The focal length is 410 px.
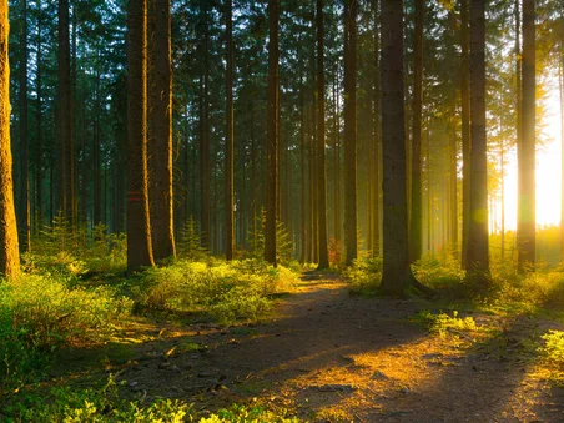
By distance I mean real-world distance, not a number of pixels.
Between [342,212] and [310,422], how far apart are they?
42.2 meters

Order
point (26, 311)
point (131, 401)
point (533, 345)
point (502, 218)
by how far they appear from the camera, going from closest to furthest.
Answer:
point (131, 401) → point (26, 311) → point (533, 345) → point (502, 218)

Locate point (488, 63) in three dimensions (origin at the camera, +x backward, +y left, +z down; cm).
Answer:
(-1727, -902, -648)

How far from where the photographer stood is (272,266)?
14.6 metres

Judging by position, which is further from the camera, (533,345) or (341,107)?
(341,107)

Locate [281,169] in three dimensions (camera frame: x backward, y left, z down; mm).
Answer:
(-35651, 13, -3712)

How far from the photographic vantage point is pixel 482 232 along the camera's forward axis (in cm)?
1084

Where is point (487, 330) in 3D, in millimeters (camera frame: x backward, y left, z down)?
(-6591, -3421, 1975)

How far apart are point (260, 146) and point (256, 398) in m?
30.2

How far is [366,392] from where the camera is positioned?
419 cm

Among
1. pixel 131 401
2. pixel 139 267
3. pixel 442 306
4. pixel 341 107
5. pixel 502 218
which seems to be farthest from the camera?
pixel 502 218

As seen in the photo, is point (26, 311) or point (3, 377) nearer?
point (3, 377)

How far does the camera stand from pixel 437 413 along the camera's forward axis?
3690 millimetres

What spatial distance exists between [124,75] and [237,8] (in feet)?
19.2

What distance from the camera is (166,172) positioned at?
12.2 m

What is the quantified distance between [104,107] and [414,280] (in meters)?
32.5

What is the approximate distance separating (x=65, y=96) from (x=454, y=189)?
65.6 ft

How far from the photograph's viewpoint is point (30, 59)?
26200 millimetres

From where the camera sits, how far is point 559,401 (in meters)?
3.78

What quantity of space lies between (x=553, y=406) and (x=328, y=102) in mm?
25846

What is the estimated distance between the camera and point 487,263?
34.2ft

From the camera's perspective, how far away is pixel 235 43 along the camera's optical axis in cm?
2120

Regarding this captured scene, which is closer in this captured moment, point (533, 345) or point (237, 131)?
point (533, 345)
